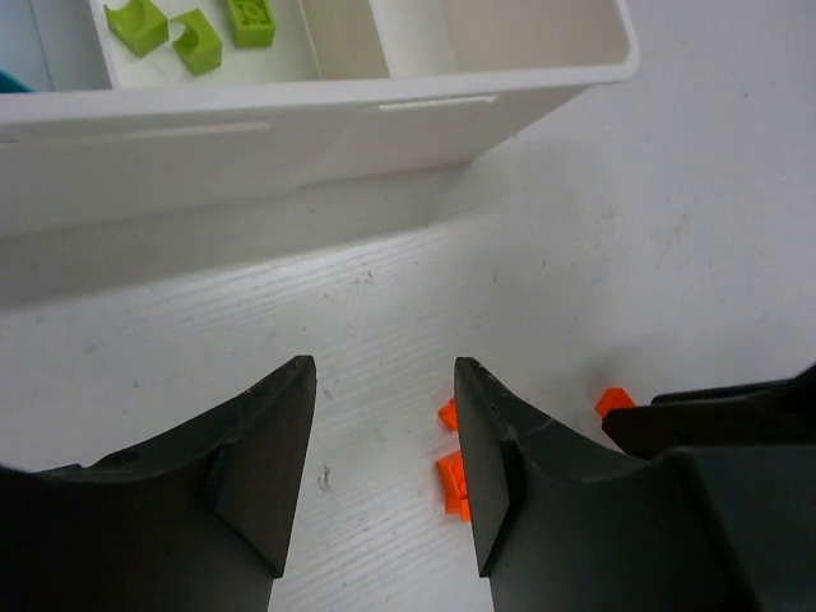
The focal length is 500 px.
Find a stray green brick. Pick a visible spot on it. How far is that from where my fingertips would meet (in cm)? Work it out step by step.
Where the fingertips would meet: pixel (391, 367), depth: about 14.9 cm
Stray green brick: pixel (253, 37), depth: about 21.3 cm
Ahead = object depth - fingertip depth = 21.3 - 14.9 = 6.4 cm
Right of the fingertips: about -6.2 cm
Down from the fingertips: about -13.5 cm
Total distance = sqrt(ahead^2 + right^2 + down^2) = sqrt(6.4^2 + (-6.2)^2 + (-13.5)^2) = 16.2 cm
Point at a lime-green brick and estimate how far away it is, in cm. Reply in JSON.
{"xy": [199, 47], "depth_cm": 19.6}
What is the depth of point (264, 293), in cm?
21.3
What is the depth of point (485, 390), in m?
0.112
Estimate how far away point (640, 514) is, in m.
0.042
